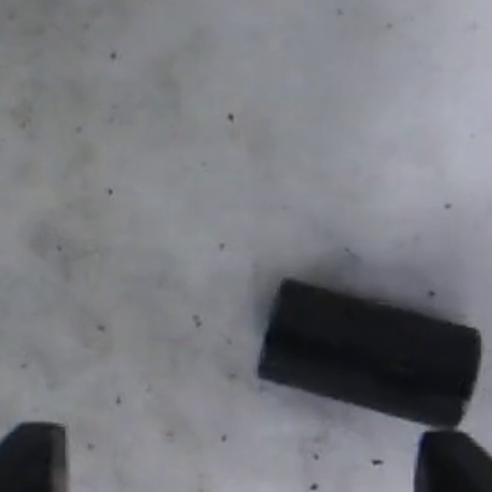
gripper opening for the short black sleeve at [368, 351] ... 17 mm
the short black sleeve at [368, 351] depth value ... 146 mm
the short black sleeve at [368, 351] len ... 34 mm
